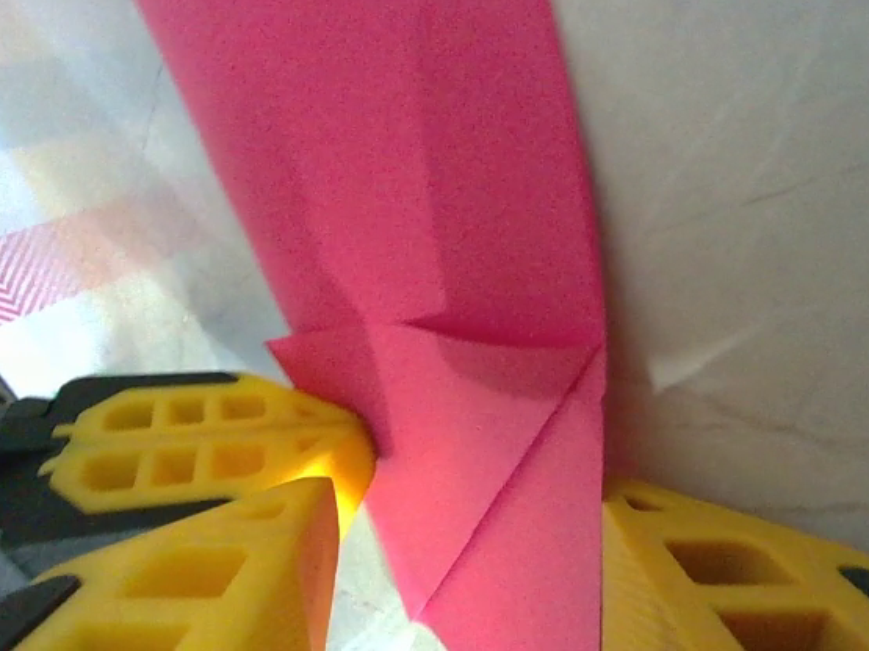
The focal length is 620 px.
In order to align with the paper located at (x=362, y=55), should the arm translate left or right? Left.
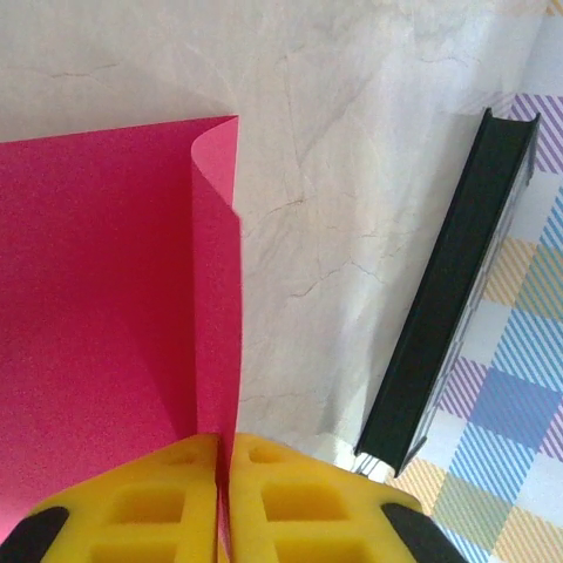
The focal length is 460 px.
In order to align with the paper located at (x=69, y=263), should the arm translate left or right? Left.
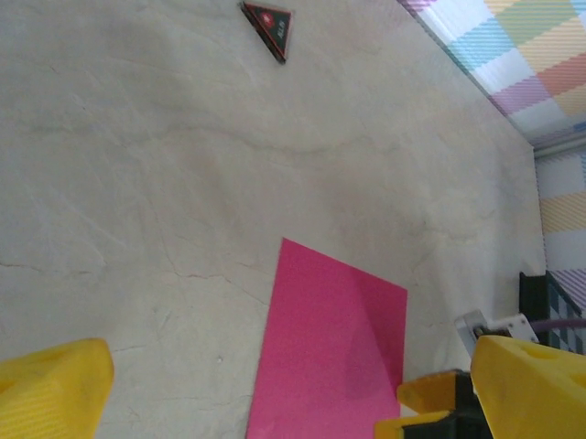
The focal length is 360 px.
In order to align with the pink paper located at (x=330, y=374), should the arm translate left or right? Right.
